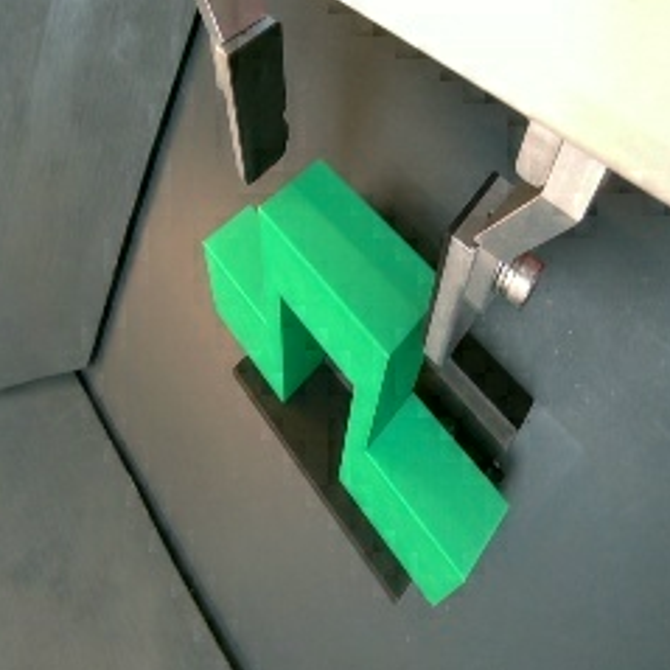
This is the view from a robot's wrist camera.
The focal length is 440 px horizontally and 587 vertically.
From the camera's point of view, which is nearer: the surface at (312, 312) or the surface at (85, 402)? the surface at (312, 312)
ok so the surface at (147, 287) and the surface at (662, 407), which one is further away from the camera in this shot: the surface at (147, 287)
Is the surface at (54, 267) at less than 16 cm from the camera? no
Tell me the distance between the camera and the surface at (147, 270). 32.6 cm
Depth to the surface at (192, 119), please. 29.3 cm
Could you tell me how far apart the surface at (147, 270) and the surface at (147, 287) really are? 1.0 cm
